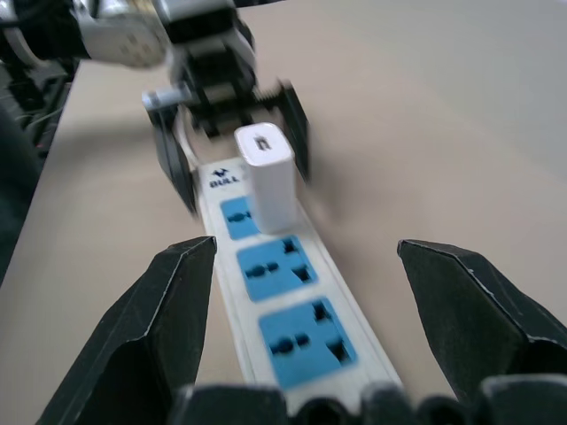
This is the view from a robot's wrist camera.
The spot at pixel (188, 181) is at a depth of 22.2 cm.
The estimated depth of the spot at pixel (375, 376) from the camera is 13.5 cm.
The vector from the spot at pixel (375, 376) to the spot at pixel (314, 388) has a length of 2.4 cm.
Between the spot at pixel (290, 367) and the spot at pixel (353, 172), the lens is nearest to the spot at pixel (290, 367).
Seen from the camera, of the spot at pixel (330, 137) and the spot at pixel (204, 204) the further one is the spot at pixel (330, 137).
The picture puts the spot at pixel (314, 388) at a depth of 13.2 cm.
